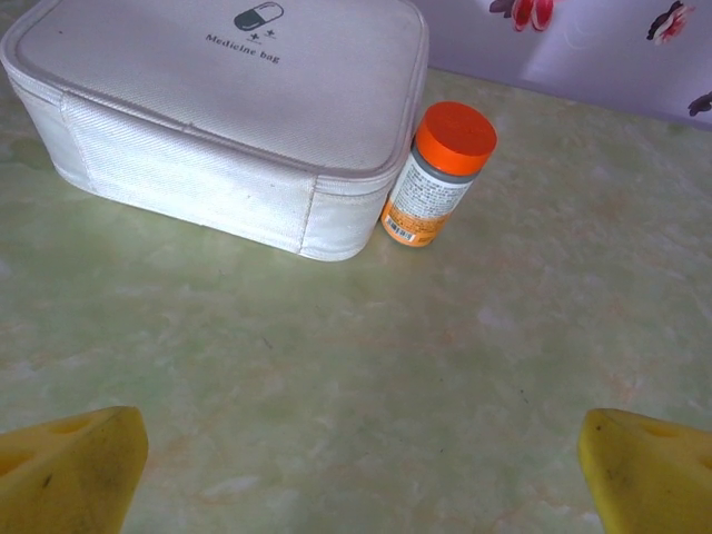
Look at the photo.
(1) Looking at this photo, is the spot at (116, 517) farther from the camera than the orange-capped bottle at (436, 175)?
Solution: no
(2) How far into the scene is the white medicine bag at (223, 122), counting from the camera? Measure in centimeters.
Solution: 26.6 cm
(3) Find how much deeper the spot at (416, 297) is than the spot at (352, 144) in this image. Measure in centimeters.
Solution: 6.3 cm
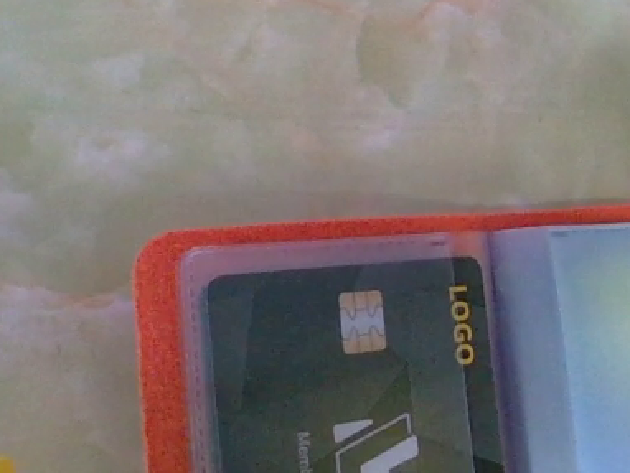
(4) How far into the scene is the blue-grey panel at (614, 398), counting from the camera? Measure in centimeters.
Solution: 12.8 cm
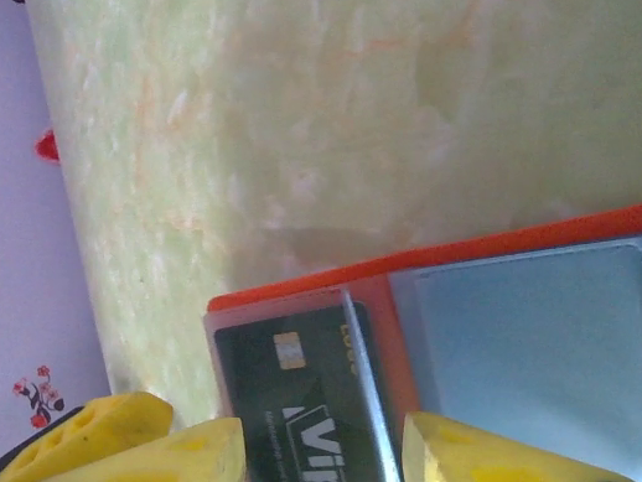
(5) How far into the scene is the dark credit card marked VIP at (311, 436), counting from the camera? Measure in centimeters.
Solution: 14.2 cm
